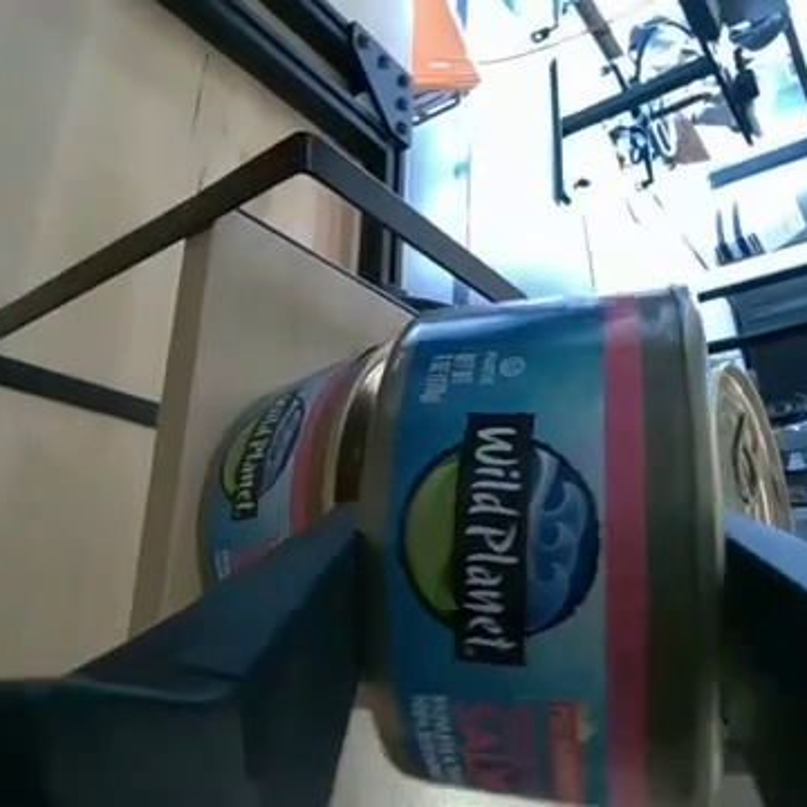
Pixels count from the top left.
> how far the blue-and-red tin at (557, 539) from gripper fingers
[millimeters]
25 mm
